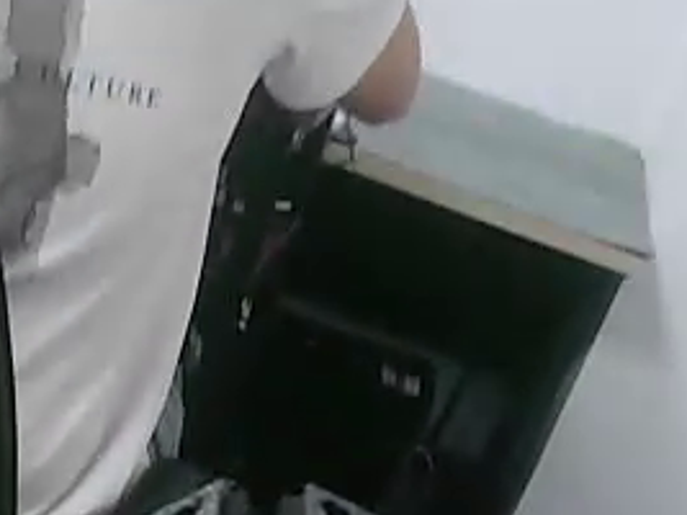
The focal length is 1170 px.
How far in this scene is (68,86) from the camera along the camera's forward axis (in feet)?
1.994

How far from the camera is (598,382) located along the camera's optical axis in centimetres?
156.9

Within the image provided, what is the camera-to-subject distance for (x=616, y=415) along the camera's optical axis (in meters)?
1.573

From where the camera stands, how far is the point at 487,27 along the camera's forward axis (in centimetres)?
149.0

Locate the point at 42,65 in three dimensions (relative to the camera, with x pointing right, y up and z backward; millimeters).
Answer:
(-150, 95, -599)

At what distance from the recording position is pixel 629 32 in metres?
1.443

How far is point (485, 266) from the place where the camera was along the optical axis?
1.351 m

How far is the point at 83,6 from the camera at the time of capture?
1.945 ft

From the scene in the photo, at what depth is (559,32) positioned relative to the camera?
1466mm

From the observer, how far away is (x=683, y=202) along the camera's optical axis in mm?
1475
